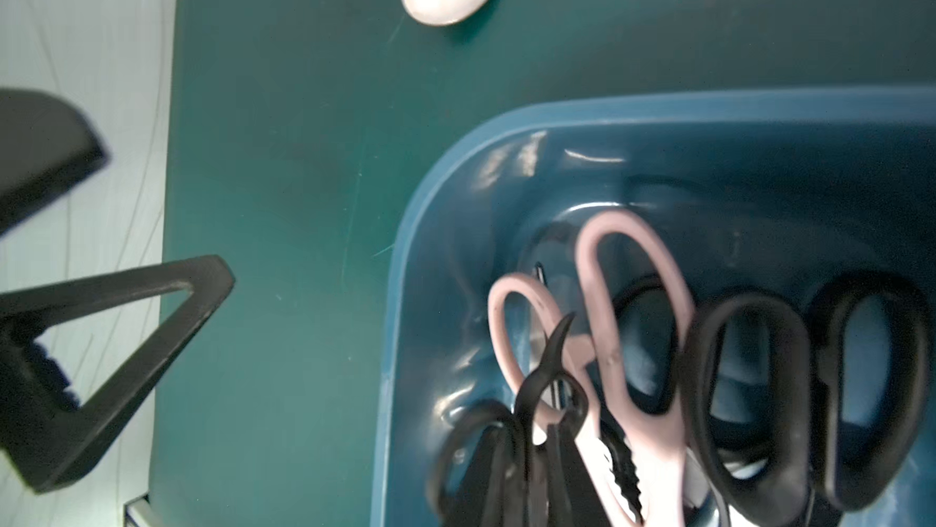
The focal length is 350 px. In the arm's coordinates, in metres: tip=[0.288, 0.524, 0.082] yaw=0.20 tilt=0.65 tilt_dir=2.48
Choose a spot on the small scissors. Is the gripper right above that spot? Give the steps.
Small scissors: pixel (654, 444)
Going straight down, the gripper lands at: (574, 384)
Error right in the picture ≈ 0.033 m
Error up in the picture ≈ -0.005 m
Picture right, in the arm's axes = (cos(yaw), sin(yaw)) = (cos(0.20), sin(0.20)) = (0.980, 0.199)
Picture up, in the arm's axes = (-sin(yaw), cos(yaw)) = (-0.199, 0.980)
Move = error right × picture right + error up × picture up = 0.033 × (0.980, 0.199) + (-0.005) × (-0.199, 0.980) = (0.033, 0.002) m
New position = tip + move = (0.288, 0.524) + (0.033, 0.002) = (0.321, 0.526) m
Distance to move = √(0.033² + 0.002²) = 0.033 m
Lined up (within 0.02 m)? 0.033 ≥ 0.02, so no
